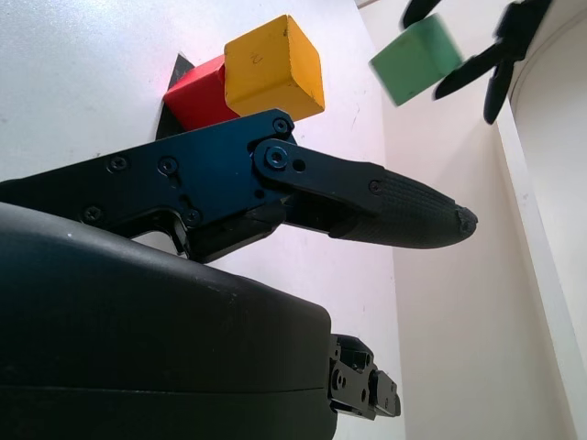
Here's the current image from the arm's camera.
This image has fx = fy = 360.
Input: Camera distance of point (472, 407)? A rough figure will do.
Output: 21 inches
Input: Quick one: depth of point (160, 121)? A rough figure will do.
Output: 10 inches
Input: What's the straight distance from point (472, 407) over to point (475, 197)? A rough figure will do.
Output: 13 inches
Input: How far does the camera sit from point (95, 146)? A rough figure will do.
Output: 8 inches
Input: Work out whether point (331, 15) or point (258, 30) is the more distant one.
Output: Point (331, 15)
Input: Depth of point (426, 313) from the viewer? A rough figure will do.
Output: 24 inches
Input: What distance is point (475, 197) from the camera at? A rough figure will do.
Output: 25 inches
